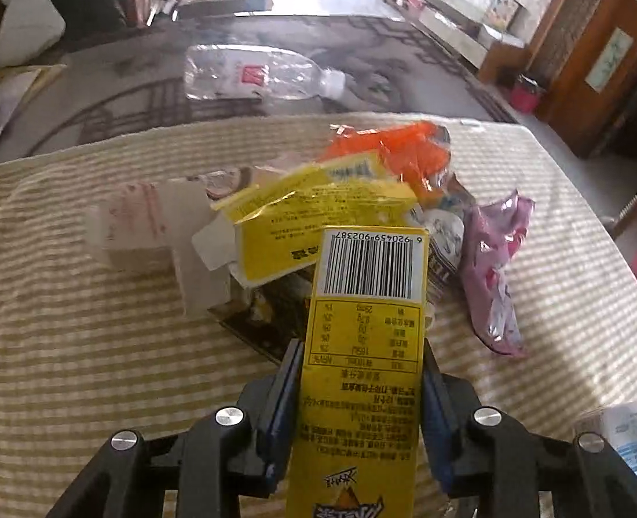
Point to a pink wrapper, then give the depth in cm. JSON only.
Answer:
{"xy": [495, 273], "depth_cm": 21.6}

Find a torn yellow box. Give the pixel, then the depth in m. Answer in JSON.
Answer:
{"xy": [301, 232], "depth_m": 0.177}

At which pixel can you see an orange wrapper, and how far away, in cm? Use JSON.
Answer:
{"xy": [399, 151], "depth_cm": 25.5}

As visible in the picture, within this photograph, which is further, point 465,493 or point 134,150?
point 134,150

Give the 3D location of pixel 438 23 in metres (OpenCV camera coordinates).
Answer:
(0.932, -1.960, 2.349)

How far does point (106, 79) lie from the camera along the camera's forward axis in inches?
14.16

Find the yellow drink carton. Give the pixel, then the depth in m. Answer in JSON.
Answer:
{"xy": [359, 429], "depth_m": 0.092}

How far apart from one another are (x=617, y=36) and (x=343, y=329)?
2.55 metres

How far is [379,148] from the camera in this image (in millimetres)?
261

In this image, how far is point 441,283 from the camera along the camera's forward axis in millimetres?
229

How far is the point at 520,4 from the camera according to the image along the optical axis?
1891mm

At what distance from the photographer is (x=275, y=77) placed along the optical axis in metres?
0.33

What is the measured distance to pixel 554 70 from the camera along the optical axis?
1809 millimetres

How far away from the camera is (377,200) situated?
0.600ft

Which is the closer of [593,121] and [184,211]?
[184,211]

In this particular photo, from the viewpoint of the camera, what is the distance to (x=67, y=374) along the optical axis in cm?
17.6

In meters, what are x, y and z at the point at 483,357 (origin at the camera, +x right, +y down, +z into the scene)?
(0.112, 0.068, 0.219)

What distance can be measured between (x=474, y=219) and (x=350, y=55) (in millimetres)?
340

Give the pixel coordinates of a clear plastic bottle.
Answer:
(260, 73)

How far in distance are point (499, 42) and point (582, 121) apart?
80.1 cm

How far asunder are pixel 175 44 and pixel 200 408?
485 millimetres
